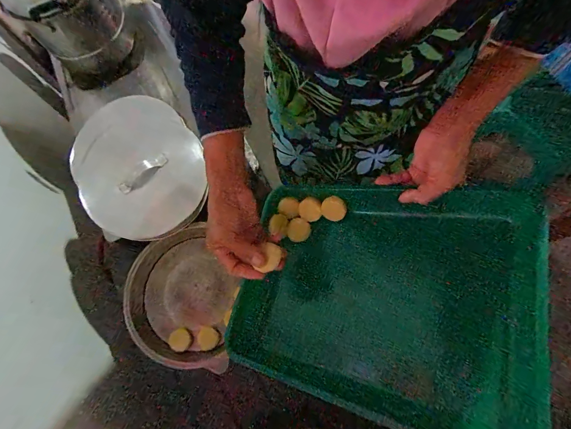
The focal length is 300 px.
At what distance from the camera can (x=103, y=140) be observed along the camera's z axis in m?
0.62

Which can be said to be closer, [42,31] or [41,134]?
[42,31]

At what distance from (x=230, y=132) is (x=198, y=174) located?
0.26 metres

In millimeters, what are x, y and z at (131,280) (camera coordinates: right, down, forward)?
(-299, 128, 582)

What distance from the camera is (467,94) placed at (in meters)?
0.35

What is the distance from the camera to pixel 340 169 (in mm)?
678

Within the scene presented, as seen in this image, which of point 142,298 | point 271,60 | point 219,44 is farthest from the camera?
point 142,298

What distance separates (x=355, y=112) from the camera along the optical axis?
48.0cm

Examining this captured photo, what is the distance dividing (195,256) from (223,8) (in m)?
0.45

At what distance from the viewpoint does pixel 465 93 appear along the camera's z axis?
0.35 m

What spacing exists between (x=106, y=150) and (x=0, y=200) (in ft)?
1.95

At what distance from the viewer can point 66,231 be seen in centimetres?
111.7

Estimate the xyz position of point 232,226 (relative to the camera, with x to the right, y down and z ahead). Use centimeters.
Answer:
(-7.2, 1.6, 40.4)

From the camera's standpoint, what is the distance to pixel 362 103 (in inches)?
17.65

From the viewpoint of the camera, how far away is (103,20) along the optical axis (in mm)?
723

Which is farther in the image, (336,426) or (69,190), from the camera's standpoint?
(69,190)

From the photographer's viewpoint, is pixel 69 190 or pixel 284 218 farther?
pixel 69 190

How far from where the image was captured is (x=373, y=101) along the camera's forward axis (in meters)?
0.44

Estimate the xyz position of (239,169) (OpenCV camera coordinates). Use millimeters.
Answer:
(-64, -62, 414)

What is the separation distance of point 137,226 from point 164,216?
0.172 feet

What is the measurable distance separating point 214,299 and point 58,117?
0.95m

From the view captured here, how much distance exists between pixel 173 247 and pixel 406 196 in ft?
1.54

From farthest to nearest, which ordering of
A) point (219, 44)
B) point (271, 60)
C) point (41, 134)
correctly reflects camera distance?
1. point (41, 134)
2. point (271, 60)
3. point (219, 44)
